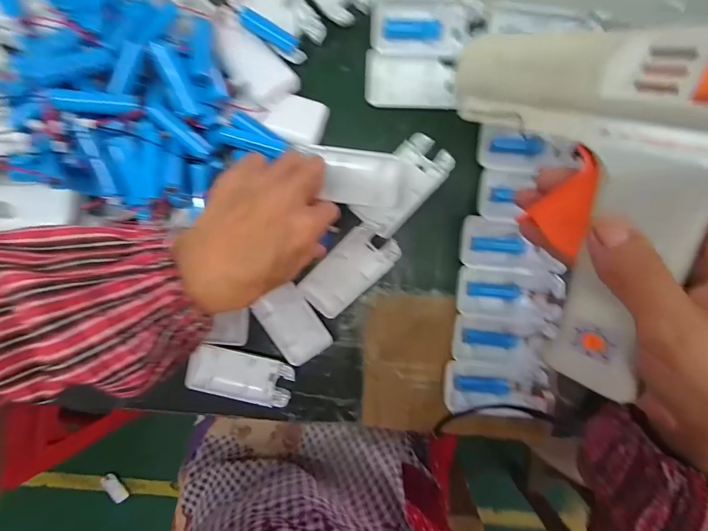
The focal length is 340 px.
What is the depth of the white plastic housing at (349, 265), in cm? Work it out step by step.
Edges: (319, 312), (394, 239)
Actual span: about 9.3 cm
Span in pixels = sqrt((394 - 319)^2 + (312 - 239)^2) = 105 px
Distance from the camera = focal length * actual span / span in pixels = 340 * 9.3 / 105 = 30.1 cm
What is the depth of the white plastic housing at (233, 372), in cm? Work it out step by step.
Edges: (186, 367), (289, 391)
Actual span: about 10.1 cm
Span in pixels = sqrt((289 - 186)^2 + (391 - 367)^2) = 106 px
Distance from the camera = focal length * actual span / span in pixels = 340 * 10.1 / 106 = 32.4 cm
